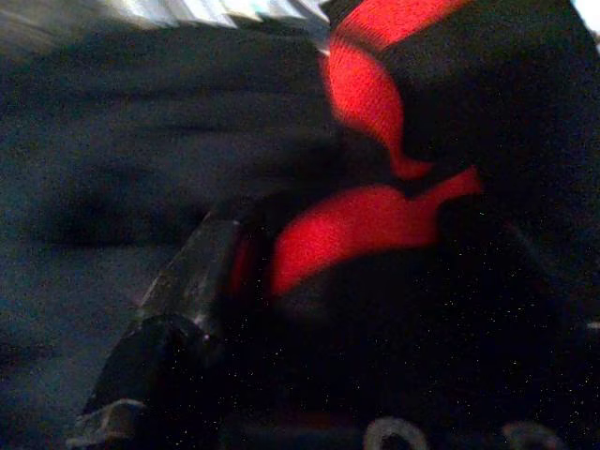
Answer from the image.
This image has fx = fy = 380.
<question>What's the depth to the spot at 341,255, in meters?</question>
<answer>approx. 0.088 meters</answer>
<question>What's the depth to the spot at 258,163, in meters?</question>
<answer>approx. 0.096 meters</answer>
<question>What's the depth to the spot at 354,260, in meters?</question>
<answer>approx. 0.088 meters</answer>
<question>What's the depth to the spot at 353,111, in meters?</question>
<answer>approx. 0.103 meters</answer>
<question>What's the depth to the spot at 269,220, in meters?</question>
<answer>approx. 0.093 meters</answer>
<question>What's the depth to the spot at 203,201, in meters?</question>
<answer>approx. 0.091 meters</answer>
